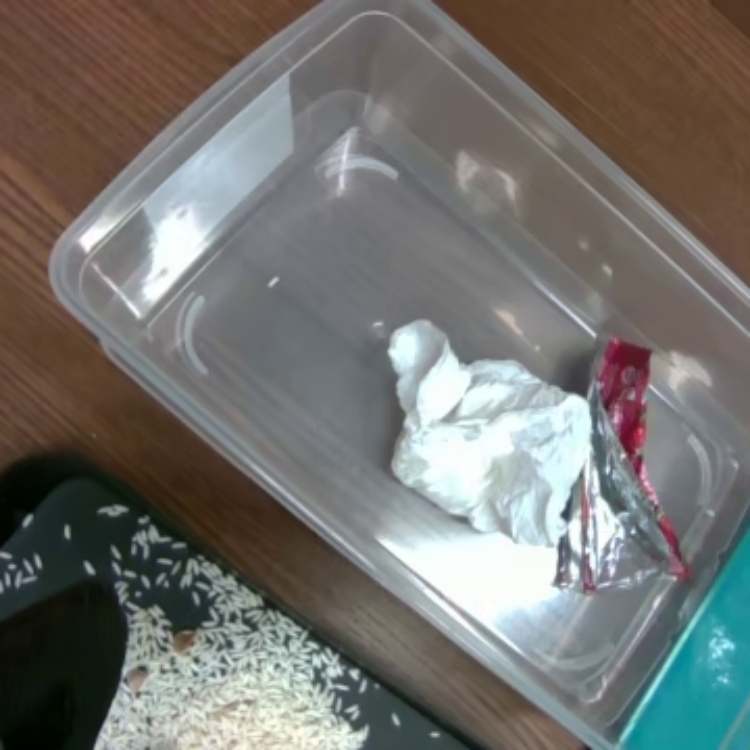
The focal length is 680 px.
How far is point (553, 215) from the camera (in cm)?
33.4
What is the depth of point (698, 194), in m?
0.419
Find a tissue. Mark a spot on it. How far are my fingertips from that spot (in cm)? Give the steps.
Where the fingertips would meet: at (443, 616), depth ≈ 9.5 cm
Tissue: at (496, 428), depth ≈ 31.6 cm
Ahead = object depth − fingertip depth = 31.6 − 9.5 = 22.1 cm
Right of the fingertips ≈ 2.3 cm
Down from the fingertips ≈ -1.0 cm
Straight-line distance = √(ahead² + right² + down²) = √(22.1² + 2.3² + (-1.0)²) = 22.2 cm
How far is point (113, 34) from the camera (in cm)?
34.5
